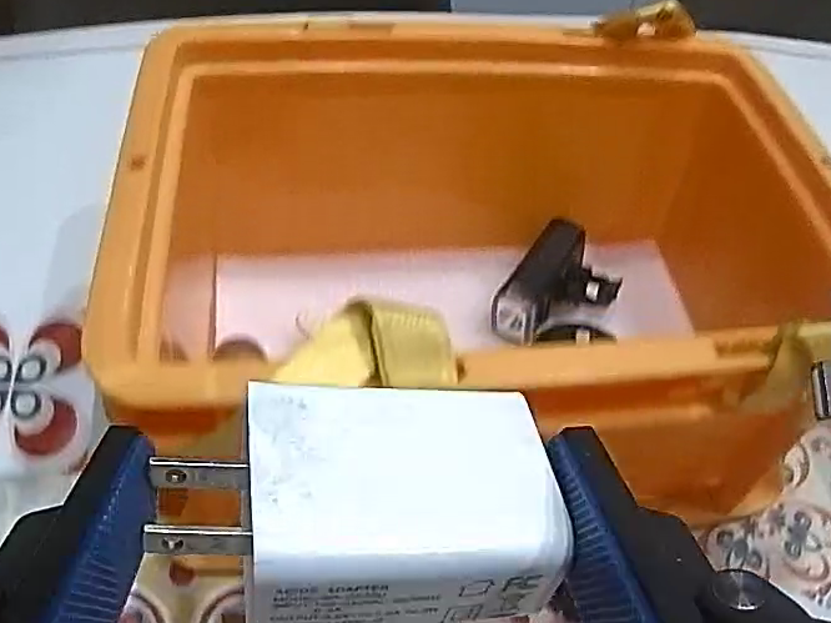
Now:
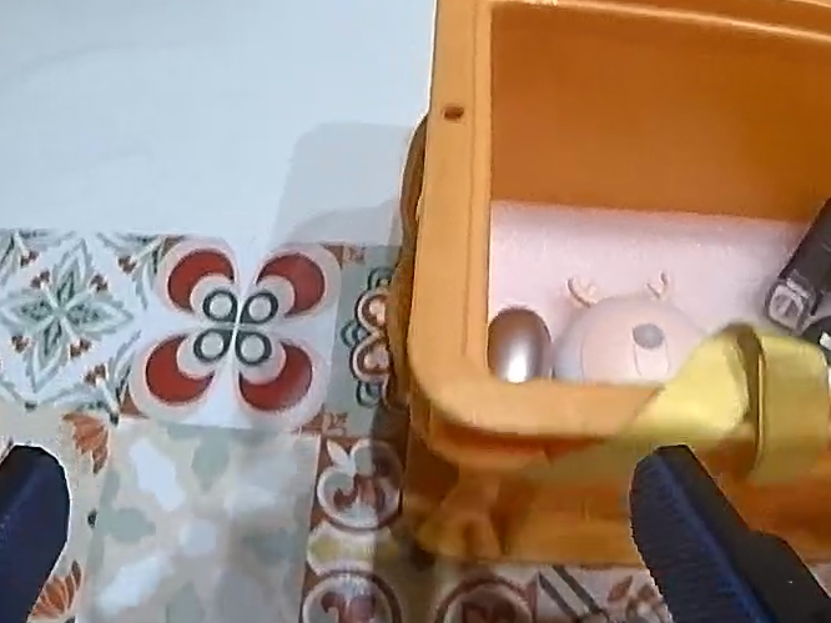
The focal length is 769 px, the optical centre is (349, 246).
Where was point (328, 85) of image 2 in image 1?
[94, 171]
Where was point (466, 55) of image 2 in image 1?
[156, 116]
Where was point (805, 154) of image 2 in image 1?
[517, 179]
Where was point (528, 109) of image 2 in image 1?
[244, 167]
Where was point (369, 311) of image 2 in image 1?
hidden
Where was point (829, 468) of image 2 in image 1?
hidden
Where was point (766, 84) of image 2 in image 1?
[461, 118]
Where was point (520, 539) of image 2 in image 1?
hidden
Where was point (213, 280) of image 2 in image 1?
out of view
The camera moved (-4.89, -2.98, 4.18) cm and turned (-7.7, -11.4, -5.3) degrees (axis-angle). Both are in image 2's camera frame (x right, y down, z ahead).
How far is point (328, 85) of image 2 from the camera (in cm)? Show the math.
In image 1: (94, 171)
Lens distortion: too large to triangulate
Depth by eye ≈ 44.9 cm
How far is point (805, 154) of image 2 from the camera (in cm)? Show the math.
In image 1: (517, 179)
Lens distortion: too large to triangulate
Depth by eye ≈ 31.5 cm
